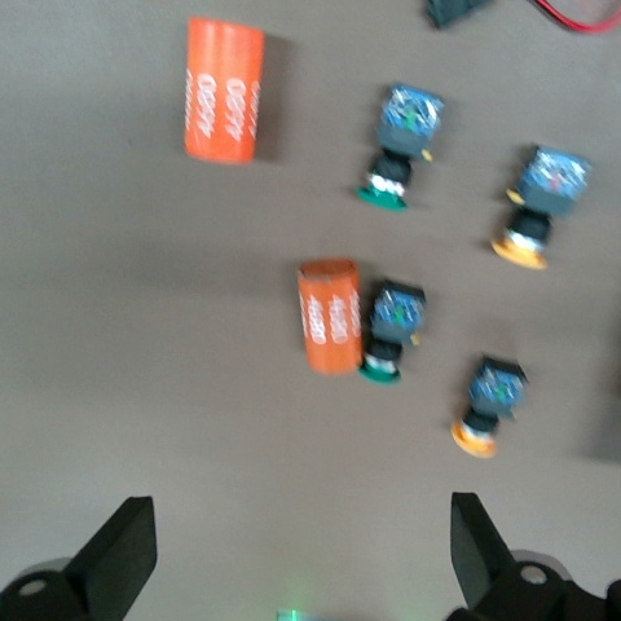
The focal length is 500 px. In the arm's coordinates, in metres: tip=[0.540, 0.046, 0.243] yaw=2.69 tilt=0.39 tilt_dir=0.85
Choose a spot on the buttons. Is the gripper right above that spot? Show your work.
Buttons: at (388, 331)
Spot straight below the gripper: (357, 249)
Offset right in the picture ≈ 0.026 m
Offset up in the picture ≈ -0.056 m
Picture right, in the arm's axes = (cos(yaw), sin(yaw)) = (cos(2.69), sin(2.69)) = (-0.900, 0.436)
Picture up, in the arm's axes = (-sin(yaw), cos(yaw)) = (-0.436, -0.900)
Move = offset right × picture right + offset up × picture up = 0.026 × (-0.900, 0.436) + (-0.056) × (-0.436, -0.900) = (0.001, 0.062) m
Goal = tip + move = (0.540, 0.046) + (0.001, 0.062) = (0.541, 0.108) m
Length of the move = √(0.001² + 0.062²) = 0.062 m
Lined up (within 0.02 m)? 0.062 ≥ 0.02, so no
